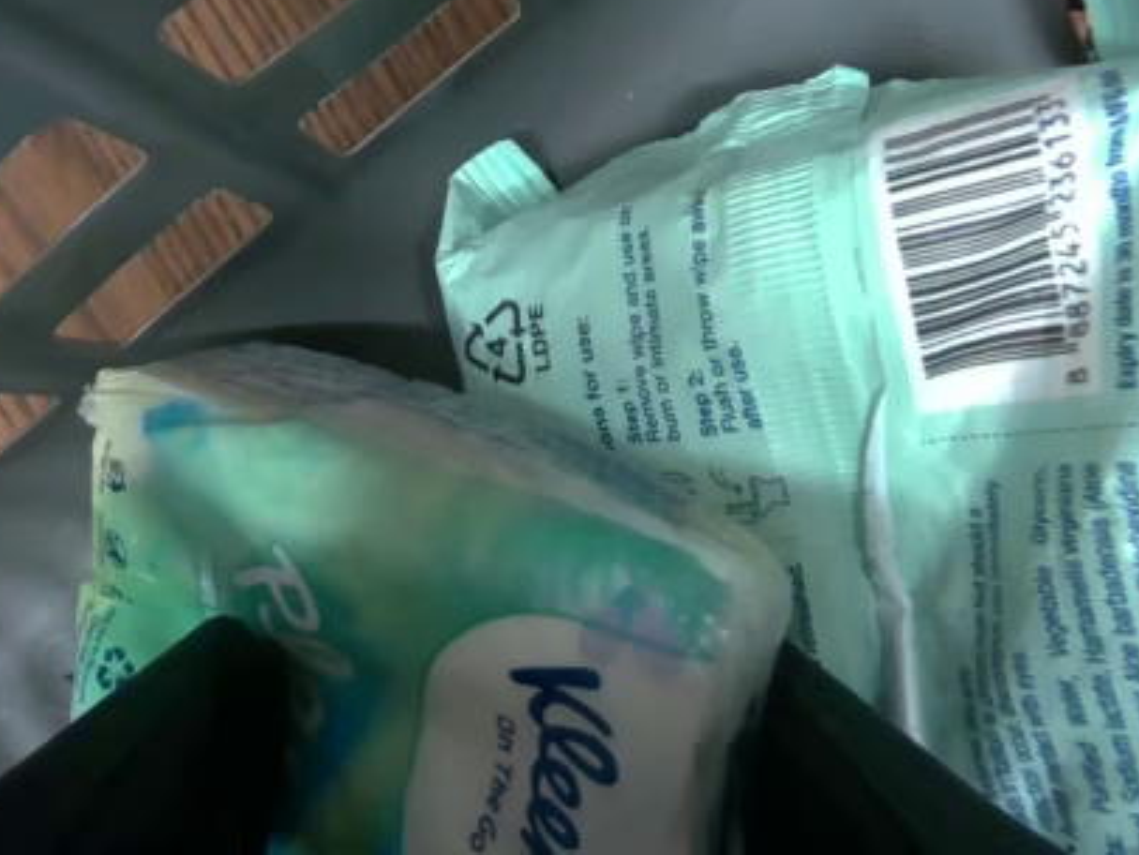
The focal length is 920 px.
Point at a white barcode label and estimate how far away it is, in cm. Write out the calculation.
Pixel: (988, 198)
Edges: (973, 108), (1021, 397)
Size in pixels = √((1021 − 973)² + (397 − 108)²) = 293 px
Physical size ≈ 2.4 cm
Distance = focal length × physical size ÷ size in pixels = 920 × 2.4 ÷ 293 = 7.5 cm
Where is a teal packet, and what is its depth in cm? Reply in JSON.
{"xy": [963, 305], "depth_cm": 7.4}
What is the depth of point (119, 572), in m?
0.096
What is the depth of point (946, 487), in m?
0.078
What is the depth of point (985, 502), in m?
0.076
